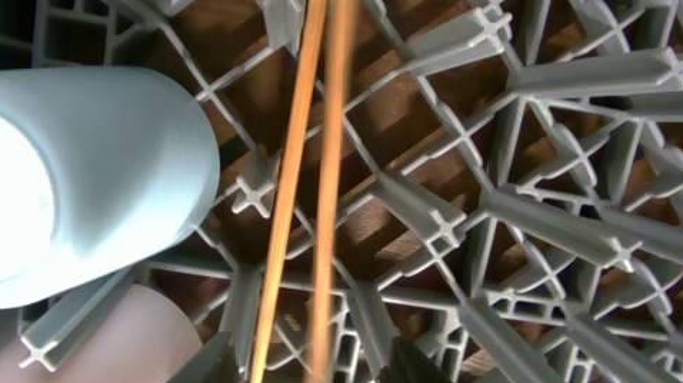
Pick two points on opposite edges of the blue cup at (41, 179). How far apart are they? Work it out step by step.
Physical span ~ 5.8 cm
Edges: (34, 69), (50, 296)
Span in pixels = sqrt((50 - 34)**2 + (296 - 69)**2) = 228 px
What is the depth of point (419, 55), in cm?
17.0
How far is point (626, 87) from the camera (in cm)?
13.9
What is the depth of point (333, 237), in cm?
22.0
